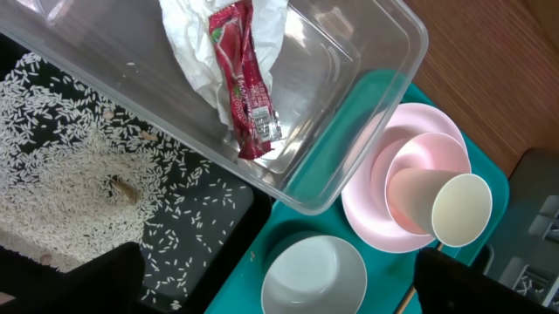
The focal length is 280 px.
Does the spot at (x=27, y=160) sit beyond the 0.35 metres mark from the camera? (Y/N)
N
